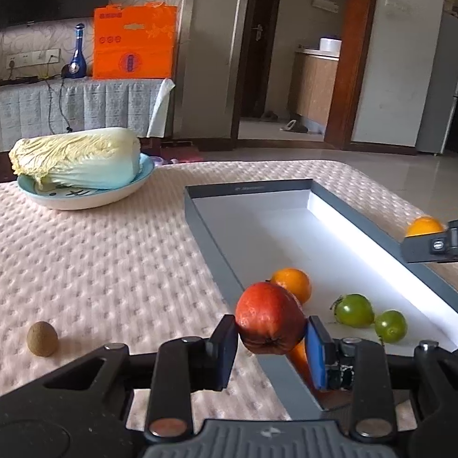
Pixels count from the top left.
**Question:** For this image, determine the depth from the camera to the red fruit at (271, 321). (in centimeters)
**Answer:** 13.9 centimeters, roughly.

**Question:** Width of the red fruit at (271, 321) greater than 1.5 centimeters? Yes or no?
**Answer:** yes

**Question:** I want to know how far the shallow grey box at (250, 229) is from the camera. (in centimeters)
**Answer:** I'd estimate 39.4 centimeters.

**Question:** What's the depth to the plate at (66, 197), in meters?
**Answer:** 0.354 meters.

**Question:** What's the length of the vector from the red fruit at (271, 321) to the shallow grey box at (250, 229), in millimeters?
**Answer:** approx 261 millimeters

